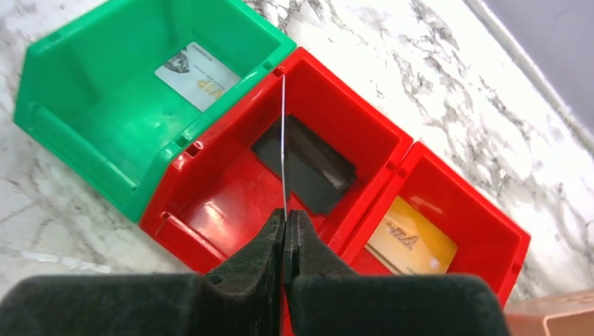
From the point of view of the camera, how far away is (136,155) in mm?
285

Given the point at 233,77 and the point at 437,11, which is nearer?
the point at 233,77

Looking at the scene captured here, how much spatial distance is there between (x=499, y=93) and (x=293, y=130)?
11.15 inches

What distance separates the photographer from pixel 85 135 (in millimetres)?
281

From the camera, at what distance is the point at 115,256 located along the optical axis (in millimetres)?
257

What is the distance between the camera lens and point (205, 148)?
220mm

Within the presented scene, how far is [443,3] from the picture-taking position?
0.455 meters

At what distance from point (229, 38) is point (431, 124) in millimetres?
235

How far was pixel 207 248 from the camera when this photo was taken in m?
0.230

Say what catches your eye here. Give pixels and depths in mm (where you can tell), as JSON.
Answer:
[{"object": "dark grey card", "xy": [303, 163], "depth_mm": 314}, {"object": "red bin", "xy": [206, 204], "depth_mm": 283}, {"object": "green bin", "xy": [77, 134]}, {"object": "yellow-gold card", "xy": [410, 245], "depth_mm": 300}, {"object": "silver card", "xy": [197, 74], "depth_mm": 324}]

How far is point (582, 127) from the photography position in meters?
0.432

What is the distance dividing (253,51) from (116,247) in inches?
7.75

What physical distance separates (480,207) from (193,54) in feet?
0.966

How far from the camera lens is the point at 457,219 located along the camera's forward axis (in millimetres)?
288

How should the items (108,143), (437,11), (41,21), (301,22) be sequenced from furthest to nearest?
(437,11) → (301,22) → (41,21) → (108,143)

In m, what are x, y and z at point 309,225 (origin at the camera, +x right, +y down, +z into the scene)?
(0.005, 0.021, 0.120)

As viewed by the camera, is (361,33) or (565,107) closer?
(361,33)

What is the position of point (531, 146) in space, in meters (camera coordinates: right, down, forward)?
(0.288, -0.027, 0.398)
